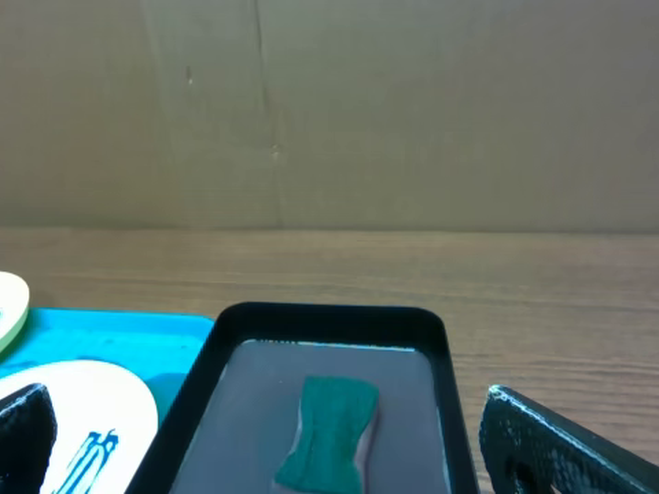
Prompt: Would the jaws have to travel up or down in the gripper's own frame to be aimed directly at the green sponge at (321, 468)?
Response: To aim directly at the green sponge at (321, 468), the end effector must shift, in its own frame, down.

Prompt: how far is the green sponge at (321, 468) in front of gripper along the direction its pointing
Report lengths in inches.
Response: 4.3 in from the fingertips.

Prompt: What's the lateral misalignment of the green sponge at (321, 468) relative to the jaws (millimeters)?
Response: Estimate: 32 mm to the right.

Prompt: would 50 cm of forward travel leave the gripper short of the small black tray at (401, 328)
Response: no

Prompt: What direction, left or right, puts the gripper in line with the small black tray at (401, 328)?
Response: It's right for the small black tray at (401, 328).

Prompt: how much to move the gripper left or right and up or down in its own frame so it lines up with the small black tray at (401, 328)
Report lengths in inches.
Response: It's 4.4 in to the right and 5.8 in down in the gripper's frame.

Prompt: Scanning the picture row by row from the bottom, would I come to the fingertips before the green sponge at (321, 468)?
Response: No.

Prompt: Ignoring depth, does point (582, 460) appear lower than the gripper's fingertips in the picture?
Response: Yes.

